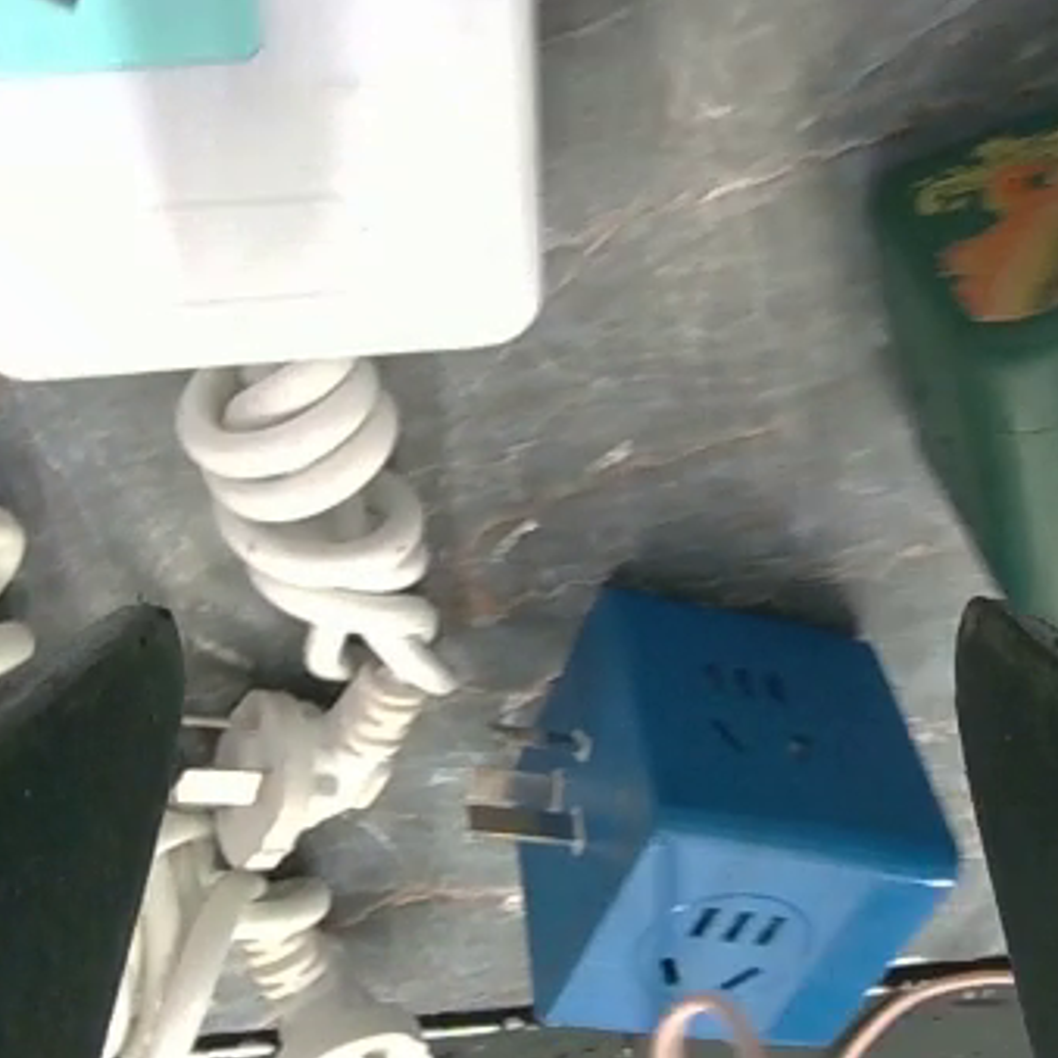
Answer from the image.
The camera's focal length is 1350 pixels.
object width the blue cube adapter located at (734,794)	7.9 centimetres
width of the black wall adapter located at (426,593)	black wall adapter not found
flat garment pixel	no flat garment in this image
